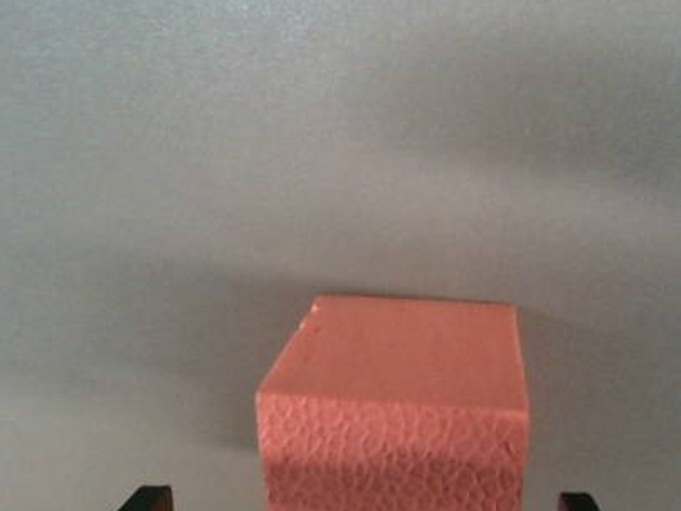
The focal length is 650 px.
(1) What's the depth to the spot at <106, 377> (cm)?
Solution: 22.6 centimeters.
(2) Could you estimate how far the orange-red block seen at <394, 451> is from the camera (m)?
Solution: 0.143 meters.
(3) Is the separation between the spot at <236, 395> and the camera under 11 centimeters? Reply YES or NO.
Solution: NO.
